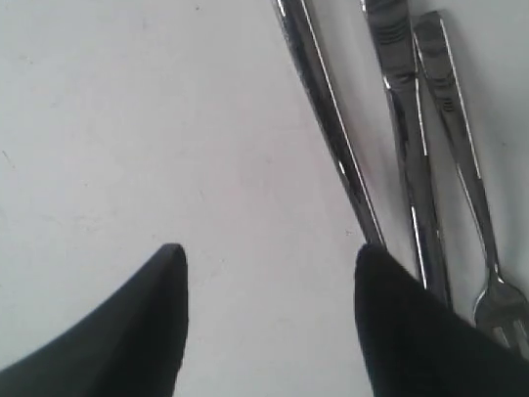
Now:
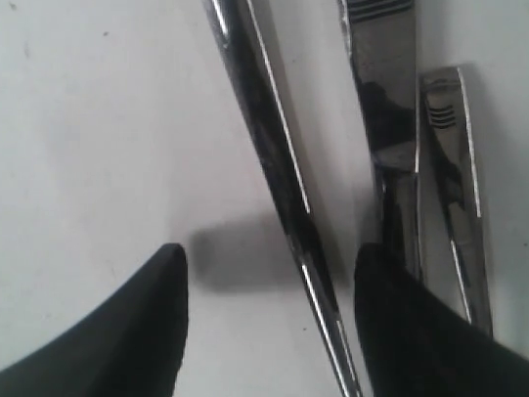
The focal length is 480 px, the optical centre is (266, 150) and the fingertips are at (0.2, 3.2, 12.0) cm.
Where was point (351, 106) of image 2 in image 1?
[367, 47]
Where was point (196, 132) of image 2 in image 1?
[258, 74]
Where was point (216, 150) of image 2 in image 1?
[273, 85]
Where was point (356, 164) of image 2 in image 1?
[373, 92]
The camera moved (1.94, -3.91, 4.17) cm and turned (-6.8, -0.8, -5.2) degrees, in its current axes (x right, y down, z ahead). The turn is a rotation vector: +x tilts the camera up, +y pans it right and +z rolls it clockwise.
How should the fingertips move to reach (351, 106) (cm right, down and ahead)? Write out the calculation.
Match in image 1: (367, 47)
Lens distortion: small
Corrected for the turn = (367, 47) rotated by (6.8, 0.8, 5.2) degrees = (389, -4)
Shift in y = -4 - 106 = -110 px
Pixels from centre = -4 - 150 = -154 px
Depth = (focal length * move down - pixels from centre * move ahead) / shift = (480 * (-3.91) - (-154) * 4.17) / (-110) = (-1876.8 - (-642.18)) / (-110) = -1234.62 / (-110) = 11.2 cm
Right of the camera = (x - centre x) * depth / focal length = (351 - 266) * 11.2 / 480 = 2.0 cm
Down from the camera = (y - centre y) * depth / focal length = (106 - 150) * 11.2 / 480 = -1.0 cm
Offset = (right, down, depth) - fingertips = (2.0, -1.0, 11.2) - (0.2, 3.2, 12.0) = (1.8, -4.2, -0.8) cm
Between the fingers? no
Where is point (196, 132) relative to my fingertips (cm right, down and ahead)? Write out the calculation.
Match in image 1: (258, 74)
Lens distortion: small
Corrected for the turn = (258, 74) rotated by (6.8, 0.8, 5.2) degrees = (274, 14)
Shift in y = 14 - 132 = -118 px
Pixels from centre = 14 - 150 = -136 px
Depth = (focal length * move down - pixels from centre * move ahead) / shift = (480 * (-3.91) - (-136) * 4.17) / (-118) = (-1876.8 - (-567.12)) / (-118) = -1309.68 / (-118) = 11.1 cm
Right of the camera = (x - centre x) * depth / focal length = (196 - 266) * 11.1 / 480 = -1.6 cm
Down from the camera = (y - centre y) * depth / focal length = (132 - 150) * 11.1 / 480 = -0.4 cm
Offset = (right, down, depth) - fingertips = (-1.6, -0.4, 11.1) - (0.2, 3.2, 12.0) = (-1.8, -3.6, -0.9) cm
Between the fingers? no
